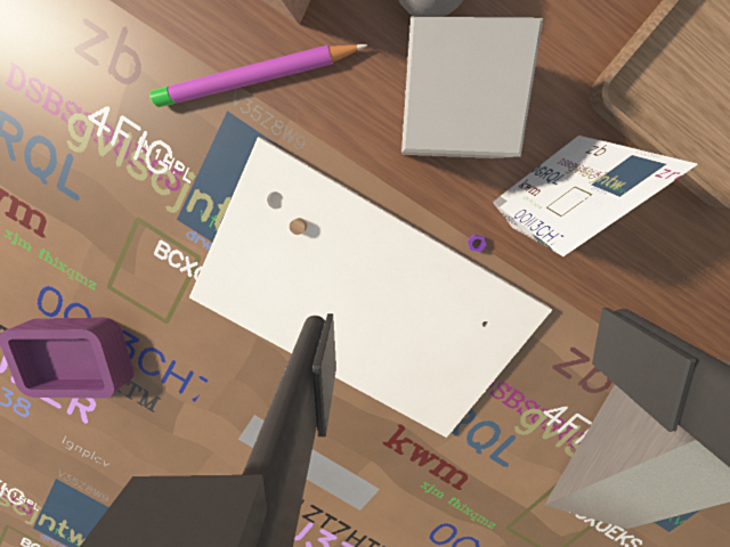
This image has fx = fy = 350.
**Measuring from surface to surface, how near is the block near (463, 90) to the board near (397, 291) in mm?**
34 mm

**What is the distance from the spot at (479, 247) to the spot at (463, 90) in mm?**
98 mm

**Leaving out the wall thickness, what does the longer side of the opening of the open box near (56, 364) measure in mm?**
67 mm

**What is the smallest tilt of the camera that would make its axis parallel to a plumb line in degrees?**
18°

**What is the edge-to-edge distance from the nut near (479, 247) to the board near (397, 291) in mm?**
6 mm

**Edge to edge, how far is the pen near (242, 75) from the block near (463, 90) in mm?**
23 mm

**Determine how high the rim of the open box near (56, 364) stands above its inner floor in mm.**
13 mm

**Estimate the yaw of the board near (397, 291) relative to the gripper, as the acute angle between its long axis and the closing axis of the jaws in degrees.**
31°

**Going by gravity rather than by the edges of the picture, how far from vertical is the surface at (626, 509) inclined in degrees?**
64°

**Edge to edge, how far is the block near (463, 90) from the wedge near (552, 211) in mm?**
21 mm

